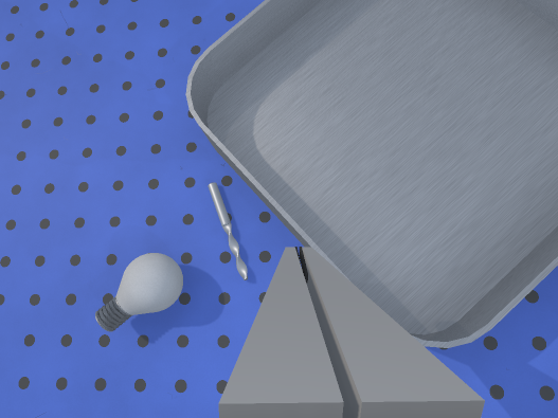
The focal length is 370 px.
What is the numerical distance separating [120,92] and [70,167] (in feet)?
0.23

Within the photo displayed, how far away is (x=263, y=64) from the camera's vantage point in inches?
11.00

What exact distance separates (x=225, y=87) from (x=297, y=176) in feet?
0.29

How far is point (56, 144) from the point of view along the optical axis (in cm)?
28.4

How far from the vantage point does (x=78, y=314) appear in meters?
0.25

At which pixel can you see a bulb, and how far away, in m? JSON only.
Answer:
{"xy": [143, 290], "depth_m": 0.214}

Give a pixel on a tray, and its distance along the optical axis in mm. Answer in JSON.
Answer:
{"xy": [423, 126], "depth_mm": 256}

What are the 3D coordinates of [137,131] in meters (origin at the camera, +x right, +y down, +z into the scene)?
(-0.108, -0.059, 0.280)

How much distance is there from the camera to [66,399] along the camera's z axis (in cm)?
23.9

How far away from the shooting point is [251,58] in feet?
0.92

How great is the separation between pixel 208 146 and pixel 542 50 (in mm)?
243

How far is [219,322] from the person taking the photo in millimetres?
241

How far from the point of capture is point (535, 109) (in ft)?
0.82

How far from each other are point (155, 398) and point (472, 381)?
0.643ft

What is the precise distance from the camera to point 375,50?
27.3cm

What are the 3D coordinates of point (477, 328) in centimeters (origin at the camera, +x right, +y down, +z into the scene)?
(10.2, 6.2, 19.2)

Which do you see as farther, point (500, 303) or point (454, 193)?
point (454, 193)
